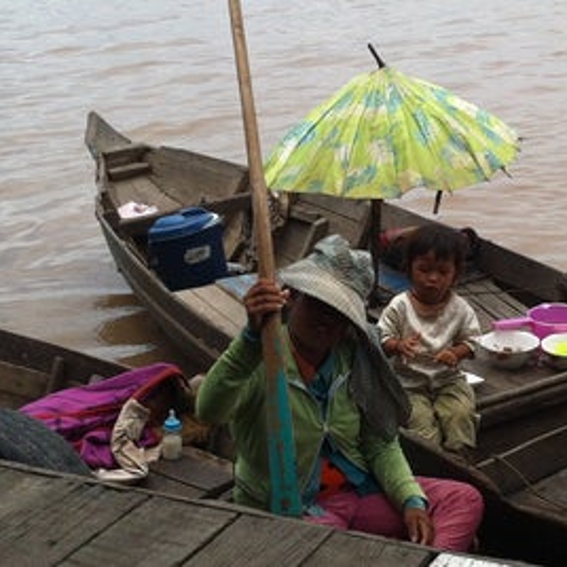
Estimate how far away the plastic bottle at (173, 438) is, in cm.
430.5
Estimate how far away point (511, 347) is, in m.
4.912
